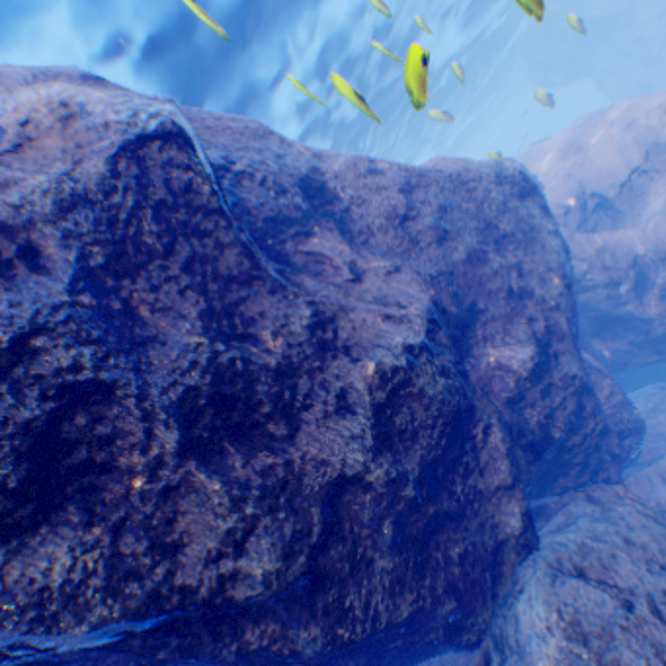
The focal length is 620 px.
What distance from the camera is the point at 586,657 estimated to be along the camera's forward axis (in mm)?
4476

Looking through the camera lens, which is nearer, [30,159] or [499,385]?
[30,159]

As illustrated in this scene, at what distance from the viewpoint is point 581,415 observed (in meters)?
7.59

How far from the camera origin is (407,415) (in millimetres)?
5180

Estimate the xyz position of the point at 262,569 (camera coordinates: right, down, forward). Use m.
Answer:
(-0.45, 1.55, 3.97)

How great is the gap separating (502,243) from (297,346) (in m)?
4.33

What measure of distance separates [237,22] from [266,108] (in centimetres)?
376

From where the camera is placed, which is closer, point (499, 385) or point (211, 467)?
point (211, 467)

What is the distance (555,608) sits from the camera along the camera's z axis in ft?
15.7

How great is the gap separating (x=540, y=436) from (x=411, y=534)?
269cm

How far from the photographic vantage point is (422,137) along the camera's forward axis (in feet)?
117

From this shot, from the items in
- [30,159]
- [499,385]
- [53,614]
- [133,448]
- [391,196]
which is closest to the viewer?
[53,614]

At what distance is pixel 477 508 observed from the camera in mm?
5704

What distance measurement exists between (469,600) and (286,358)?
283 centimetres

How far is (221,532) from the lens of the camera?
3990 mm

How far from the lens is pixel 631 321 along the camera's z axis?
10970mm

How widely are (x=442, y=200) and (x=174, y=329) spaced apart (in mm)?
4644

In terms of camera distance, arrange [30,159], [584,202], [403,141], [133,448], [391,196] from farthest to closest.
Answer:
[403,141]
[584,202]
[391,196]
[30,159]
[133,448]

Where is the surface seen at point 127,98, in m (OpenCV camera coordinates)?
(-1.56, -1.77, 5.38)

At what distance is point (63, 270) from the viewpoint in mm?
4337

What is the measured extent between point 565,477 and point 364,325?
416 centimetres

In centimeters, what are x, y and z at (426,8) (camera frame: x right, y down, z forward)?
(322, -1044, 2199)

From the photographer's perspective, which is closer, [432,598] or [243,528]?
[243,528]
